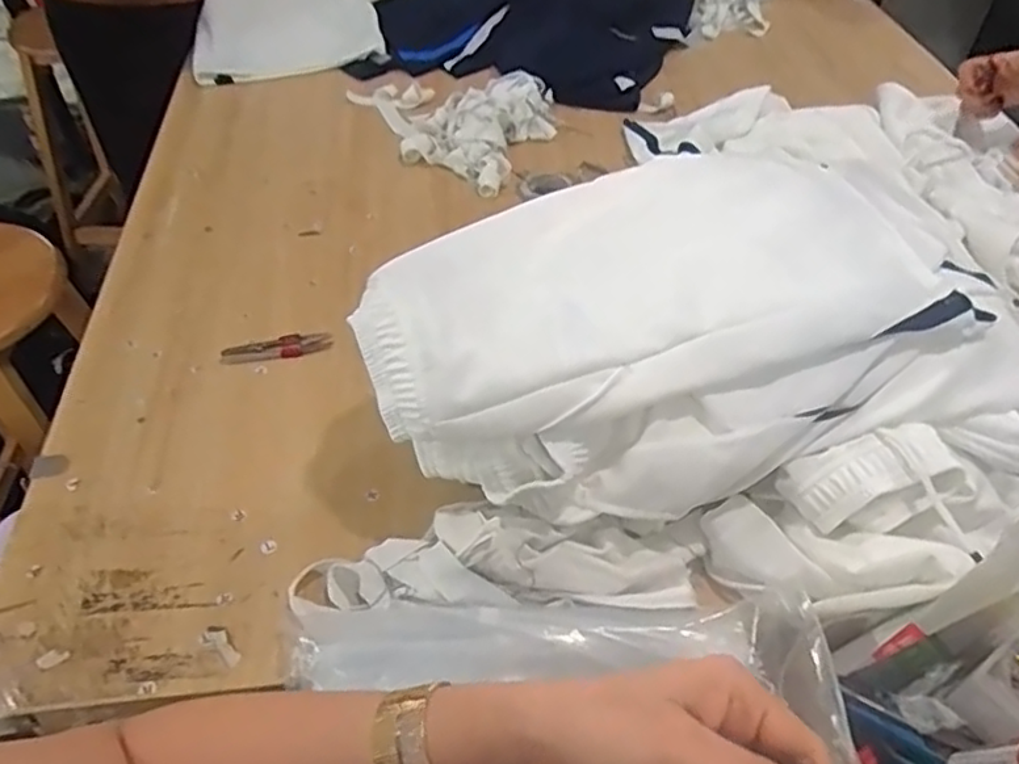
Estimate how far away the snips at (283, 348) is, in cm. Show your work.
Edge pixels: (220, 358), (332, 339)
Physical size ≈ 11.2 cm
Apparent size = √((332 − 220)² + (358 − 339)²) = 114 px
Focal length ≈ 760 px
Depth = focal length × physical size / apparent size = 760 × 11.2 / 114 = 74.7 cm
